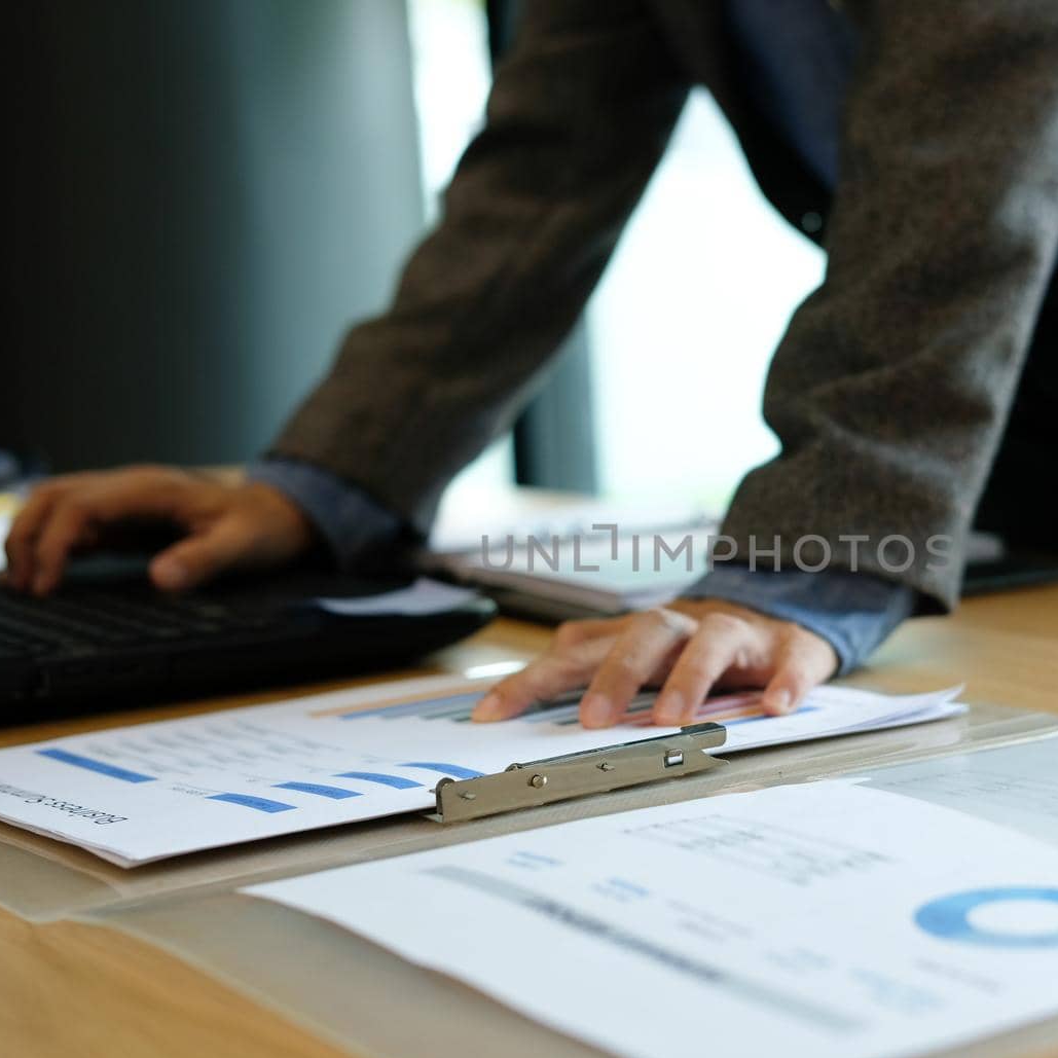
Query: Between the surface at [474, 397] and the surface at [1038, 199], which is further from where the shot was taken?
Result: surface at [474, 397]
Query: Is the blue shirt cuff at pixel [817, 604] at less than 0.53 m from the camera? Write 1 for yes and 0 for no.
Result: 0
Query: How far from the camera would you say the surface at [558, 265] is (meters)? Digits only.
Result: 1.50
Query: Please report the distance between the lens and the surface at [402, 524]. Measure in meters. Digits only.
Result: 1.43
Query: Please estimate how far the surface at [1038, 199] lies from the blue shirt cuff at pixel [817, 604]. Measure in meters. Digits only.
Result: 0.22
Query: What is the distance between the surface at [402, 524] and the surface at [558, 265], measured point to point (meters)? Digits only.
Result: 0.19
